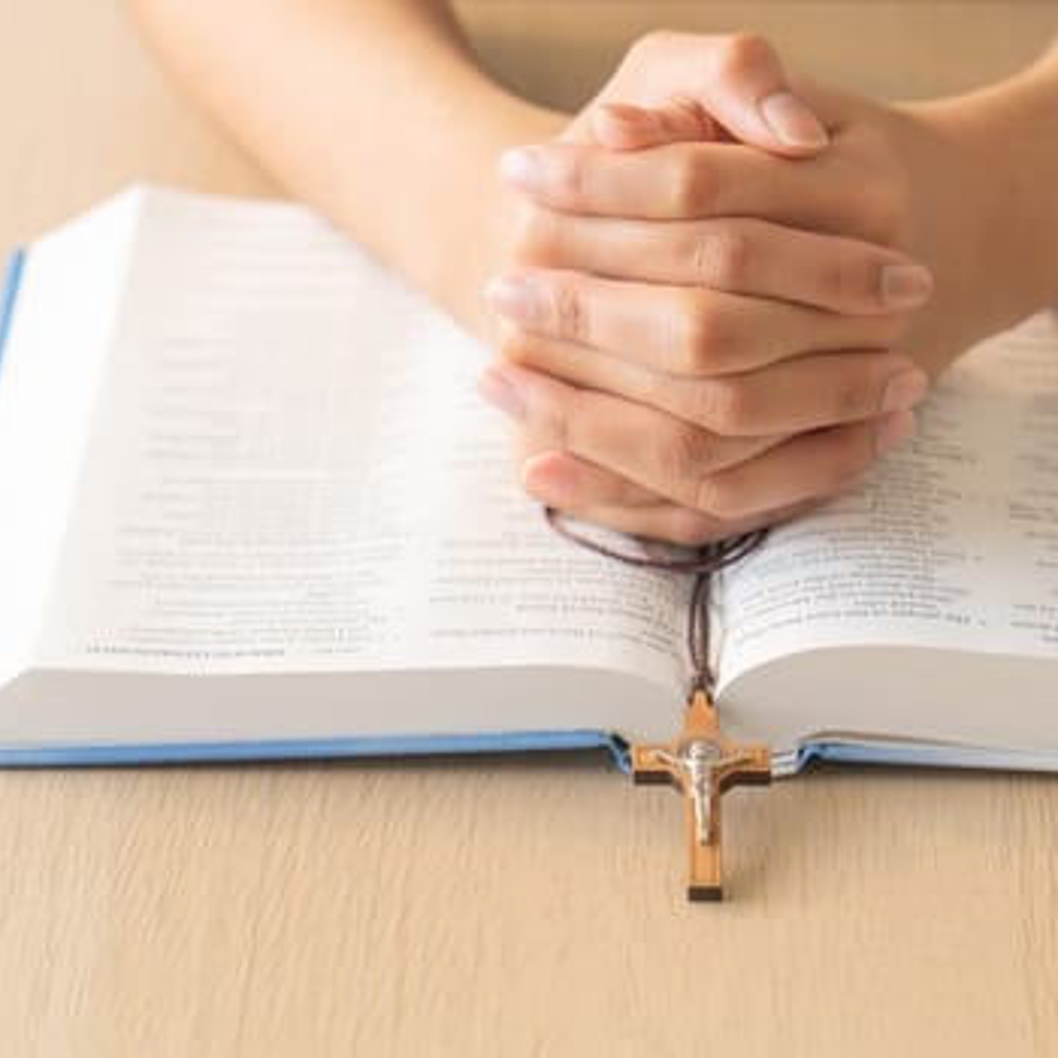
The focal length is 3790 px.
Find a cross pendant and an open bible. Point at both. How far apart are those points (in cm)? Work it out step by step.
Cross pendant: pixel (702, 784), depth ~ 74.7 cm
Open bible: pixel (869, 624), depth ~ 75.2 cm
Offset across the image ~ 4.6 cm
Depth offset = 75.2 - 74.7 = 0.5 cm
Total distance = sqrt(offset across the image**2 + depth offset**2) = sqrt(4.6**2 + 0.5**2) = 4.6 cm
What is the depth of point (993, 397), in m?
0.827
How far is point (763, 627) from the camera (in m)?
0.759
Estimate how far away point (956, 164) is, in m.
0.826
